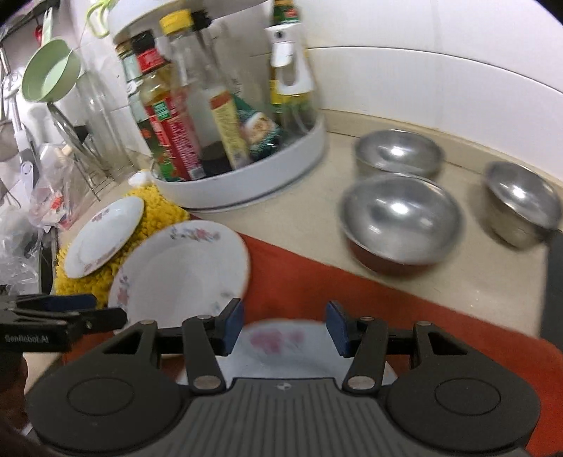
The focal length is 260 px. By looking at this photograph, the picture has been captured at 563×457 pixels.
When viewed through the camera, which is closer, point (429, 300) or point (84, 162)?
point (429, 300)

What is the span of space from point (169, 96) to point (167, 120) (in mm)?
32

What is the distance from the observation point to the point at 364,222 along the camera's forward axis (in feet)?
0.780

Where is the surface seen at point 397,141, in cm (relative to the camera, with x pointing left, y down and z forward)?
(-15.2, -13.5, 30.3)

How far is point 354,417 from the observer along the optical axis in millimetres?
44

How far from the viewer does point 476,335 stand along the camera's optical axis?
0.158 m

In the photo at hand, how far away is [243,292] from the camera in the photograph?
0.246m

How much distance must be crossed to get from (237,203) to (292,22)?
0.971 ft

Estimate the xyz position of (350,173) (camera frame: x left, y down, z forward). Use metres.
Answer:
(-0.094, -0.098, 0.343)

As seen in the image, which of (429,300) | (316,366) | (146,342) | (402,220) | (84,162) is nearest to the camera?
(146,342)

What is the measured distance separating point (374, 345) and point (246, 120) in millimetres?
314

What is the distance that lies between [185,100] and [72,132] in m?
0.388

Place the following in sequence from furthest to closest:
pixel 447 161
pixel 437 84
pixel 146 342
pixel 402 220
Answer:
pixel 447 161
pixel 437 84
pixel 402 220
pixel 146 342

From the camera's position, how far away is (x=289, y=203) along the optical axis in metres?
0.328

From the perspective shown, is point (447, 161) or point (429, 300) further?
point (447, 161)

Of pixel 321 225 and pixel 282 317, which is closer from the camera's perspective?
pixel 282 317

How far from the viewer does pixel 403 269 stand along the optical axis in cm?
18.3

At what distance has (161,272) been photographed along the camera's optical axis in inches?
10.90

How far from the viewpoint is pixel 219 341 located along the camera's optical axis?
0.299ft

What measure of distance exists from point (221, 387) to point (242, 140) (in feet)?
0.933

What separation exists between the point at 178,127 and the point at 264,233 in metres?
0.172

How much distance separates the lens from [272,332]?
195 millimetres

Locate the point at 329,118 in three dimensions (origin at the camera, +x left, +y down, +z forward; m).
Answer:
(-0.086, -0.233, 0.440)
